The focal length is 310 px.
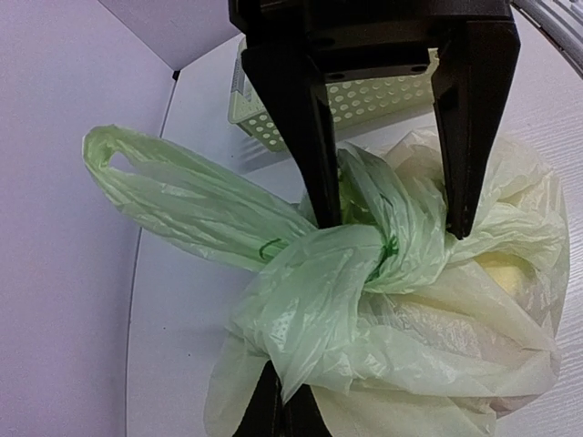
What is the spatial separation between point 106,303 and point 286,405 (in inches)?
18.58

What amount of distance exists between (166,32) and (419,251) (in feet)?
2.684

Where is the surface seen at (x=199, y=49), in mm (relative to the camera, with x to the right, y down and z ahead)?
(-220, -436, 729)

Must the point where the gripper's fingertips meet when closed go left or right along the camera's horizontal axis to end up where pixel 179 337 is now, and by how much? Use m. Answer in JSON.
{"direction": "left", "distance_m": 0.136}

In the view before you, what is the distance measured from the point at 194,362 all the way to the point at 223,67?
0.571 meters

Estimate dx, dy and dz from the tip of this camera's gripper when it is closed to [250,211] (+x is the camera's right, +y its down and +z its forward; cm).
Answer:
(-1.2, -5.3, 2.4)

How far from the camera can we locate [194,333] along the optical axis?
0.366m

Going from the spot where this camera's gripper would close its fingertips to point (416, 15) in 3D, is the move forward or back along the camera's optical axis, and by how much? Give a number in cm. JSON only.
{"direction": "back", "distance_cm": 2.0}

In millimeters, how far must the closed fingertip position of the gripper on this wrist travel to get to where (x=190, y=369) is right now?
313

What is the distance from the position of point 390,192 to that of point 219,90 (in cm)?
55.1

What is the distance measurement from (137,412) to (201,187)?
430 millimetres

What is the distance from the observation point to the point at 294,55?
91mm

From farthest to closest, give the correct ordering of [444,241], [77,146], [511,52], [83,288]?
1. [77,146]
2. [83,288]
3. [444,241]
4. [511,52]

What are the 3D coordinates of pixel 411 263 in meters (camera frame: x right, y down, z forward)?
(0.046, 0.018, 0.105)

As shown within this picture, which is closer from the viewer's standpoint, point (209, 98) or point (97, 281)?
point (97, 281)

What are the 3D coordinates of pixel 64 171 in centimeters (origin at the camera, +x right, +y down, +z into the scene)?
(-36.0, -6.8, 42.1)

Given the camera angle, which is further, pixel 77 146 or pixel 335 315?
pixel 77 146

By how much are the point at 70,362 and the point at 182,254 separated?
0.800 ft

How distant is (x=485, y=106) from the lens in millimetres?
82

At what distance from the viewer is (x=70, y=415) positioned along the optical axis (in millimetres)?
304

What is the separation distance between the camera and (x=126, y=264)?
19.46 inches

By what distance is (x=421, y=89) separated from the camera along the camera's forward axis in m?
0.305

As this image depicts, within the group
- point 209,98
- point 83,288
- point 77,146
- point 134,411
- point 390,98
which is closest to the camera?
point 390,98

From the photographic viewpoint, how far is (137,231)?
0.535 meters

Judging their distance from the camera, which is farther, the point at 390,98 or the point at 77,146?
the point at 77,146

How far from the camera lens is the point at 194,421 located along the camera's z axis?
0.311 metres

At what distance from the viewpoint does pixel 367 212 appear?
116 mm
